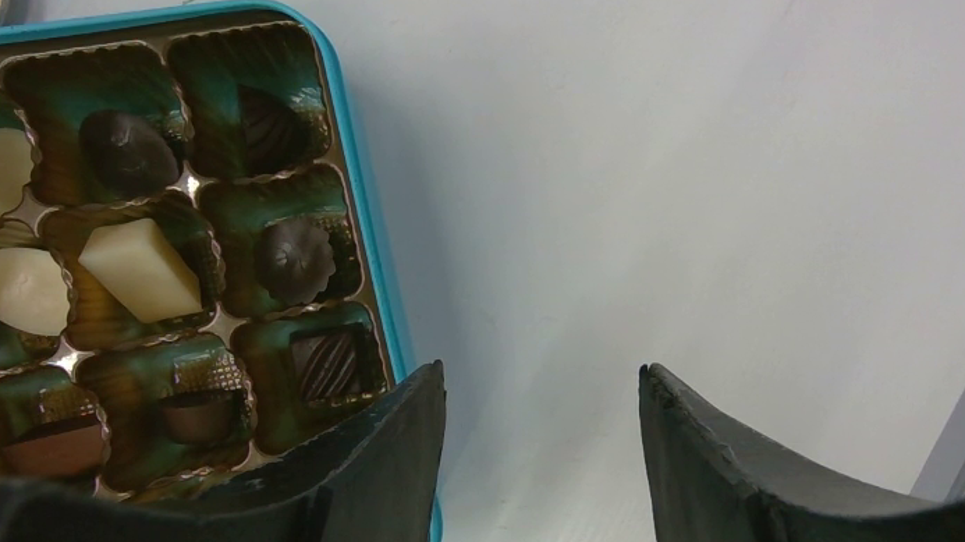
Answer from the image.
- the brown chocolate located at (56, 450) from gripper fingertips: 143 mm
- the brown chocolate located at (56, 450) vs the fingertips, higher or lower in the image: lower
